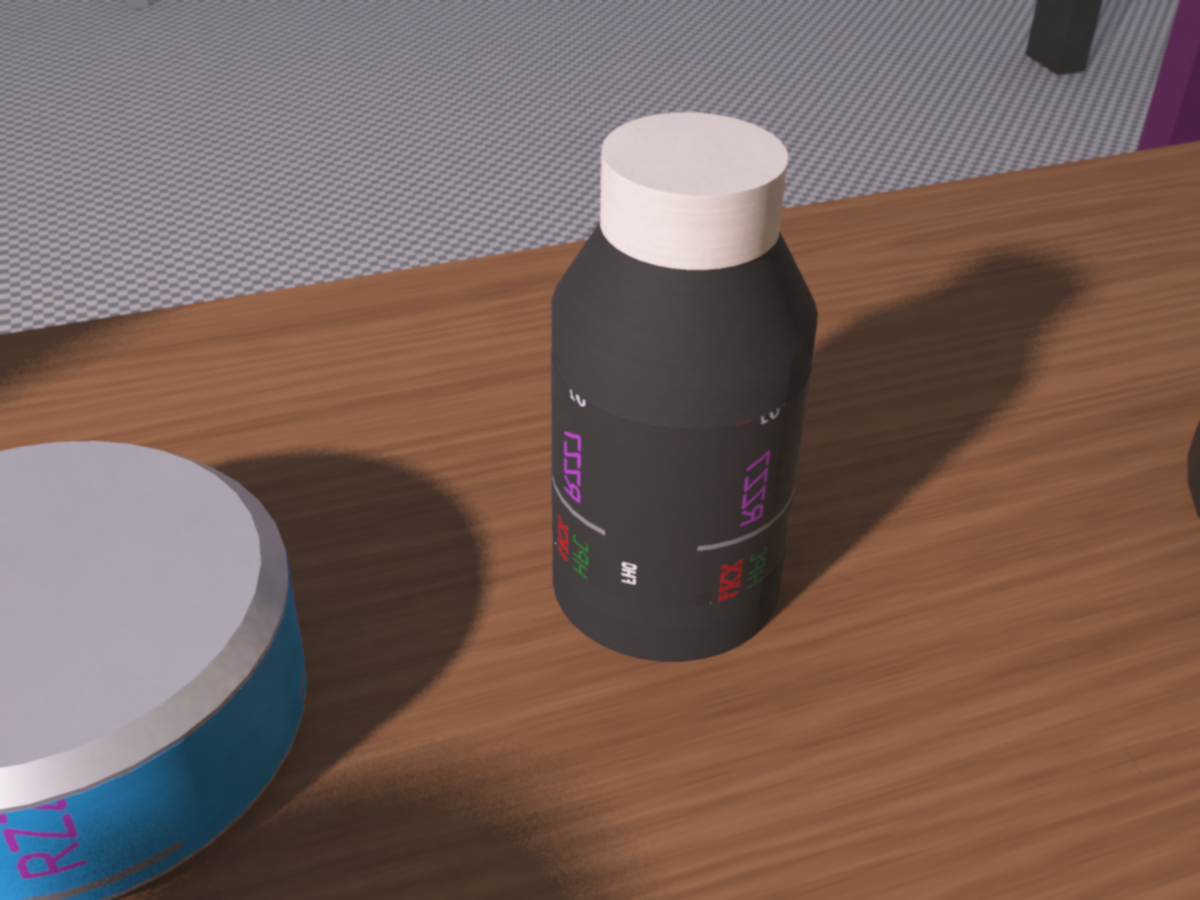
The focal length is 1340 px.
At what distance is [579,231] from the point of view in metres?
2.088

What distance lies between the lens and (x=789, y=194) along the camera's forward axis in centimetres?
219.8

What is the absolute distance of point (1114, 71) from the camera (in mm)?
2629

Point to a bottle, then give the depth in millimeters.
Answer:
(679, 392), 217 millimeters

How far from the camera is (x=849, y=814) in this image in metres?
0.229

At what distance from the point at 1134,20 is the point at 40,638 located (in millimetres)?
3058

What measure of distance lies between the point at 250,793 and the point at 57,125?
2.392 m

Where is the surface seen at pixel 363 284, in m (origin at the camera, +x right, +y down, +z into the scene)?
(-0.064, -0.045, 0.362)

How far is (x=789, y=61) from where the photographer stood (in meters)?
2.638

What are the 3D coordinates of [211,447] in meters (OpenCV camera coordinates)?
(-0.089, -0.001, 0.305)

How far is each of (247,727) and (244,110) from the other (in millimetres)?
2367

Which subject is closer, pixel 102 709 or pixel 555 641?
pixel 102 709

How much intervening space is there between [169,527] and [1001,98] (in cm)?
252.2

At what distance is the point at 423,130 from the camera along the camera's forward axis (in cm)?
236.2

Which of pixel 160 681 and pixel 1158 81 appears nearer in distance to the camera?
pixel 160 681

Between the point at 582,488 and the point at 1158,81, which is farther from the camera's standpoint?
the point at 1158,81

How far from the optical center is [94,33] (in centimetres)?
268.4

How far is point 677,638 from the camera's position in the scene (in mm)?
252
